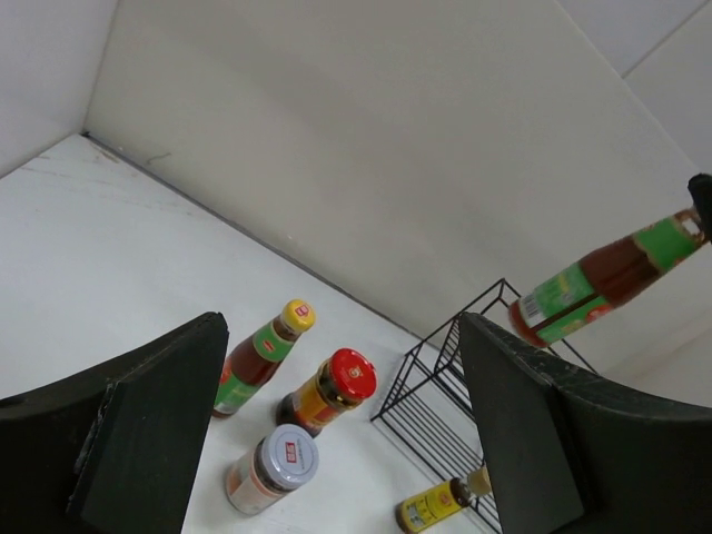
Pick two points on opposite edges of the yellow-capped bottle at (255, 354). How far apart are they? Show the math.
Actual size: about 4.7 cm
Edges: (242, 341), (274, 373)
Size in pixels = sqrt((274 - 242)^2 + (373 - 341)^2) = 45 px
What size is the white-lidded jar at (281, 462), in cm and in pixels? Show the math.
Actual size: about 10.4 cm
Edges: (232, 502), (311, 439)
Size in pixels = sqrt((311 - 232)^2 + (502 - 439)^2) = 101 px
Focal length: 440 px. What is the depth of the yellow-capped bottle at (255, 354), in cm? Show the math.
Depth = focal length * actual size / size in pixels = 440 * 4.7 / 45 = 46.0 cm
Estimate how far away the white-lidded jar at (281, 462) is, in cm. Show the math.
Depth = focal length * actual size / size in pixels = 440 * 10.4 / 101 = 45.3 cm
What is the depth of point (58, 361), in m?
0.440
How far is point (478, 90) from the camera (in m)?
0.635
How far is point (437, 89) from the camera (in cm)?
63.5
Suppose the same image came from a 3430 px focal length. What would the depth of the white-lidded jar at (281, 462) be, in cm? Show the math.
Depth = focal length * actual size / size in pixels = 3430 * 10.4 / 101 = 353.2 cm
